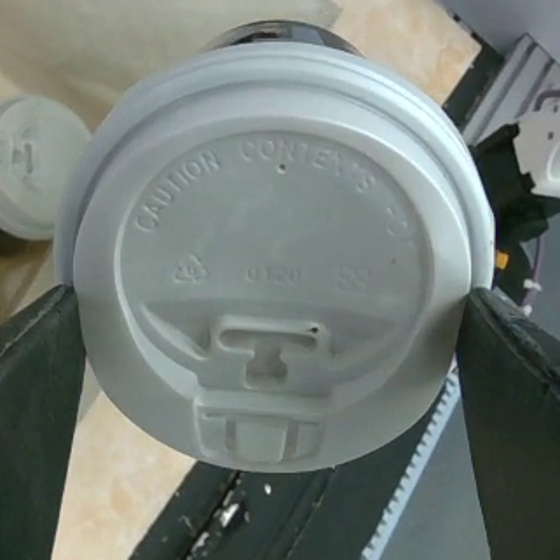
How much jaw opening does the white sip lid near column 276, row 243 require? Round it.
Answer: 8 cm
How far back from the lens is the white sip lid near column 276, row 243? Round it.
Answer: 14 cm
